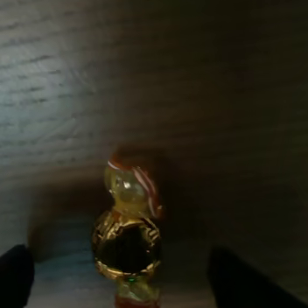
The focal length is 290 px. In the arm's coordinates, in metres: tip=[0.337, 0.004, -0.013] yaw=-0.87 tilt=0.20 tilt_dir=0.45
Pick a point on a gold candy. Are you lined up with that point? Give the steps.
Gold candy: at (126, 229)
Where the gripper would land: (125, 248)
Offset right in the image ≈ -0.001 m
Offset up in the image ≈ 0.016 m
Image right, in the arm's axes = (cos(yaw), sin(yaw)) = (cos(-0.87), sin(-0.87)) = (0.645, -0.764)
Image up, in the arm's axes = (-sin(yaw), cos(yaw)) = (0.764, 0.645)
Move = offset right × image right + offset up × image up = -0.001 × (0.645, -0.764) + 0.016 × (0.764, 0.645) = (0.012, 0.011) m
New position = tip + move = (0.337, 0.004) + (0.012, 0.011) = (0.349, 0.015) m
Length of the move = √(0.012² + 0.011²) = 0.016 m
Lined up (within 0.02 m)? 0.016 < 0.02, so yes
